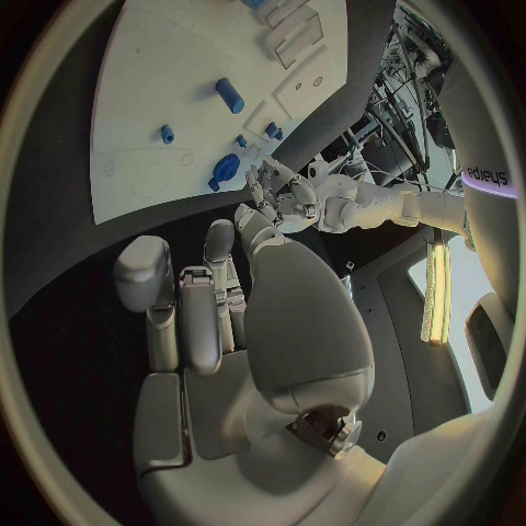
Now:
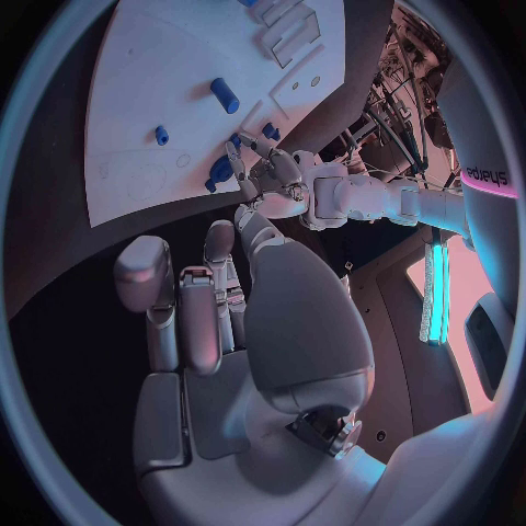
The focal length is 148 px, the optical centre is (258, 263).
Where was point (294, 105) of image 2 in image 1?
[297, 105]
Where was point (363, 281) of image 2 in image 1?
[364, 280]
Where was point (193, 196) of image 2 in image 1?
[196, 195]
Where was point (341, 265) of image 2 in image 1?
[342, 265]
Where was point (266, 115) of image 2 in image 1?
[270, 115]
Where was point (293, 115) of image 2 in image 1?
[295, 115]
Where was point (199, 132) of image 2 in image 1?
[204, 131]
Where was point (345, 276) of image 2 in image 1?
[347, 276]
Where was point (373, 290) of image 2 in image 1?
[374, 290]
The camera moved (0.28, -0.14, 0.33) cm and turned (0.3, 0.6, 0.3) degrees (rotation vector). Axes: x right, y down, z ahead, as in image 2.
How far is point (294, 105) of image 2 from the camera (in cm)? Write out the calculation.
In image 1: (297, 105)
Lens distortion: too large to triangulate
Depth by eye ≈ 22.9 cm
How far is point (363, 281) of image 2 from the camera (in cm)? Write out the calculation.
In image 1: (364, 280)
Lens distortion: too large to triangulate
Depth by eye ≈ 256.2 cm
